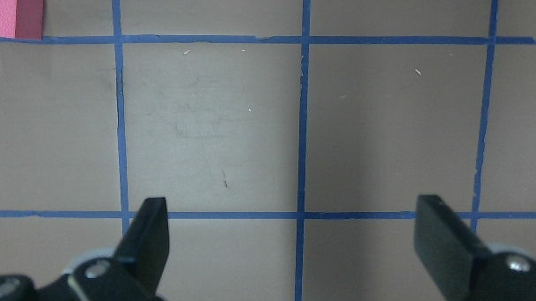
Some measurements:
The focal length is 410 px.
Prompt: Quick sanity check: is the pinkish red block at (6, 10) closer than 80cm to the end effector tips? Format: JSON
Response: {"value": true}

